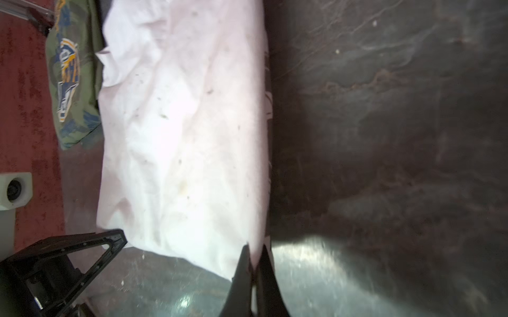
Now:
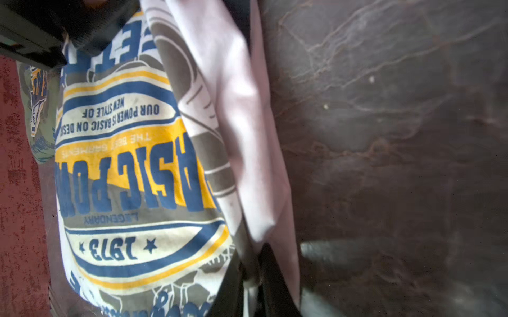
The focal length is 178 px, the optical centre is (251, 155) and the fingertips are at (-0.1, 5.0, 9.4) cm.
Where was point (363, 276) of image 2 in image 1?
[370, 187]
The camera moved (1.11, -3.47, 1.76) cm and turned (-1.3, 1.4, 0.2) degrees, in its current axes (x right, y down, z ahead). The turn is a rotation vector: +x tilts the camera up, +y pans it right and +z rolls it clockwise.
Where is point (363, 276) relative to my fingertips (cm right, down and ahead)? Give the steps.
In image 1: (370, 187)
Lens distortion: small
Without the rotation = (370, 187) rotated by (1.3, -1.4, -0.2) degrees = (363, 182)
Shift in y = 182 - 276 = -94 px
Pixels from centre = 182 - 155 = 27 px
Depth = (focal length * move down - pixels from centre * move ahead) / shift = (178 * (-3.47) - 27 * 1.76) / (-94) = (-617.66 - 47.52) / (-94) = -665.18 / (-94) = 7.1 cm
Right of the camera ~ 4.5 cm
Down from the camera ~ 4.6 cm
Offset = (right, down, depth) - fingertips = (4.5, 4.6, 7.1) - (-0.1, 5.0, 9.4) = (4.6, -0.4, -2.3) cm
If I closed now, would that point be between the fingertips? maybe
